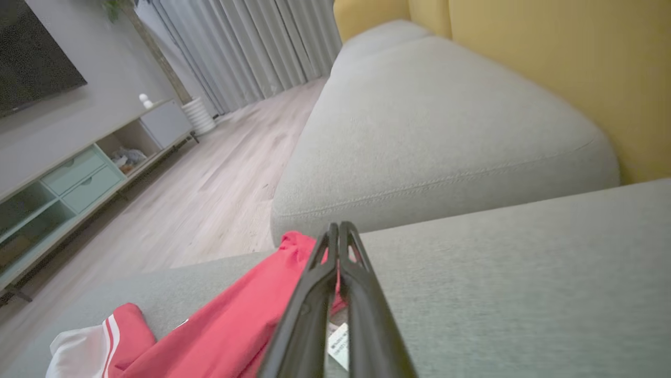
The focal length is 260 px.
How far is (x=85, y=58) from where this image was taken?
208.0 cm

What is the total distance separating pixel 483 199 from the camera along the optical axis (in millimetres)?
363

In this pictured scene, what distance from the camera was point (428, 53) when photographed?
2.748 feet

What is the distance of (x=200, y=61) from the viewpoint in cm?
318.6

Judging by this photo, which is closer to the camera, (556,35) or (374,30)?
(556,35)

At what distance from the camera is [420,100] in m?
0.535

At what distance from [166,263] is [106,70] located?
7.514 ft

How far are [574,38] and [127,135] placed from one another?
2.903 m

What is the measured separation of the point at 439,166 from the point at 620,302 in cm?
26.6

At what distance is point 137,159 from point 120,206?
18.50 inches

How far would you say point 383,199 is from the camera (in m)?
0.402

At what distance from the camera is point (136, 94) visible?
2480mm

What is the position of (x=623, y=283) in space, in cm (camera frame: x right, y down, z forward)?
(18.5, 4.7, 15.8)

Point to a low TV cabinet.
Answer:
[67,174]

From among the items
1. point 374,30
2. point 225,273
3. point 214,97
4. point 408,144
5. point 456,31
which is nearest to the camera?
point 225,273

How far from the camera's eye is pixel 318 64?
314.2 cm

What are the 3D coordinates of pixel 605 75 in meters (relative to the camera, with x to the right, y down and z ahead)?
(0.391, -0.198, 0.355)

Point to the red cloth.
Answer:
(236, 325)

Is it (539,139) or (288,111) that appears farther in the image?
(288,111)
